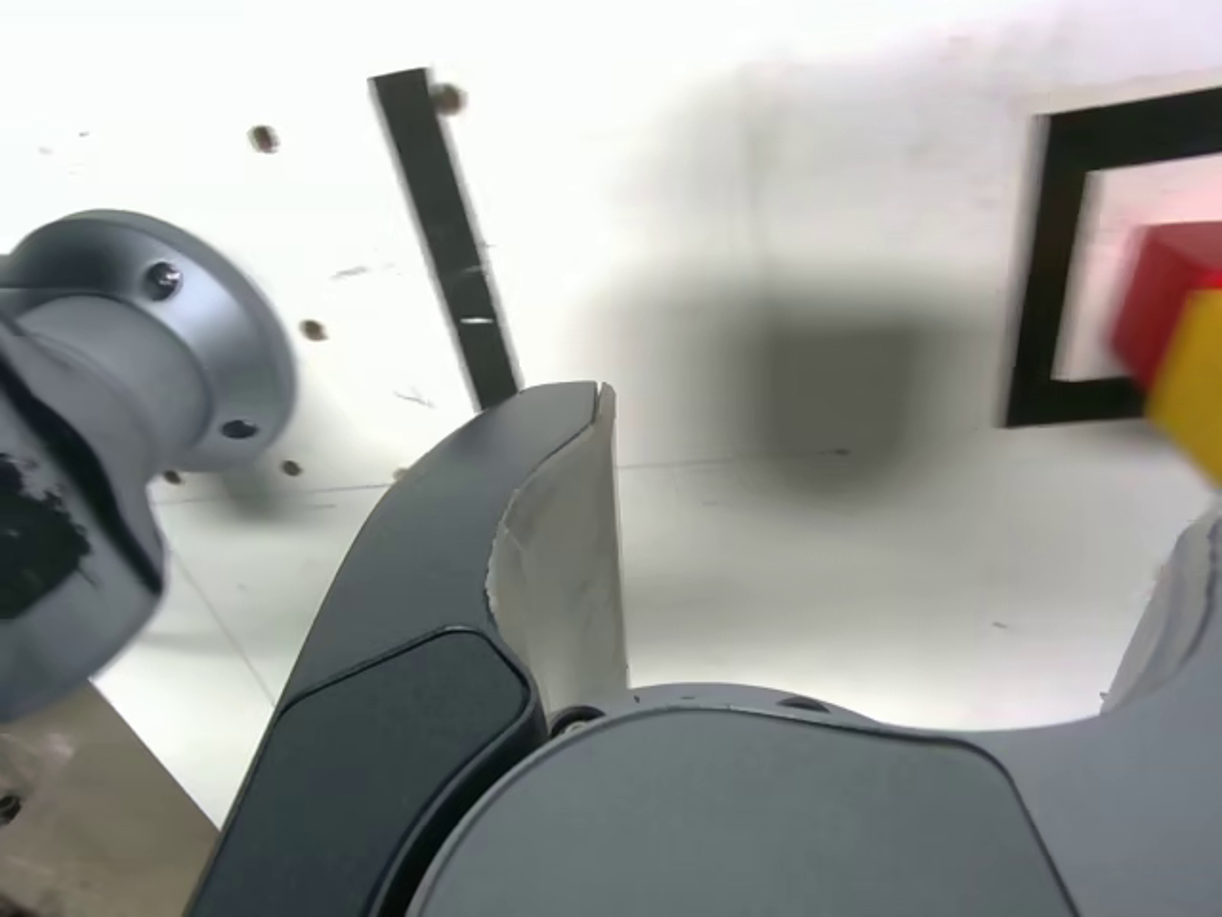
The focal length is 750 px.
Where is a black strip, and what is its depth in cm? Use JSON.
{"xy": [405, 100], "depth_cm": 22.5}
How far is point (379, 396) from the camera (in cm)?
28.8
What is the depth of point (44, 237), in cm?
24.9
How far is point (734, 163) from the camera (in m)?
0.23
